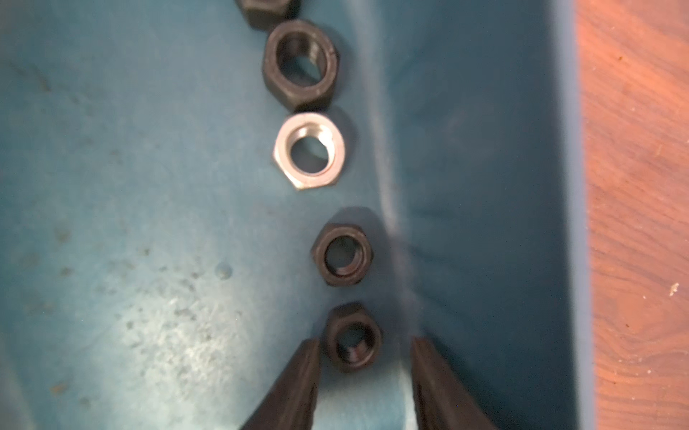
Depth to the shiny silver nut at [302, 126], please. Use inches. The camera is 3.5 inches from the shiny silver nut at [302, 126].
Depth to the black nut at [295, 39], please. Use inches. The camera is 3.4 inches from the black nut at [295, 39].
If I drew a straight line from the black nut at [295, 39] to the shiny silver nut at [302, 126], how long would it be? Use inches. 1.1 inches
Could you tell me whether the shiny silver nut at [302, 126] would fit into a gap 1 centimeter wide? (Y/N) N.
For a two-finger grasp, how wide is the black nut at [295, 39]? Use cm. Roughly 2.6 centimeters.
